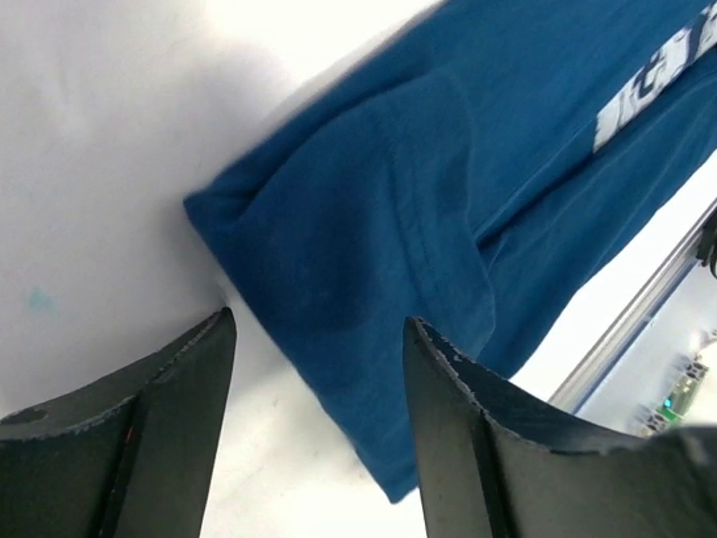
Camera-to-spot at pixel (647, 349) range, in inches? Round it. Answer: about 24 in
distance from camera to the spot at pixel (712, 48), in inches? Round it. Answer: about 12 in
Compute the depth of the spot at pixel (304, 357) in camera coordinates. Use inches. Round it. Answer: about 7 in
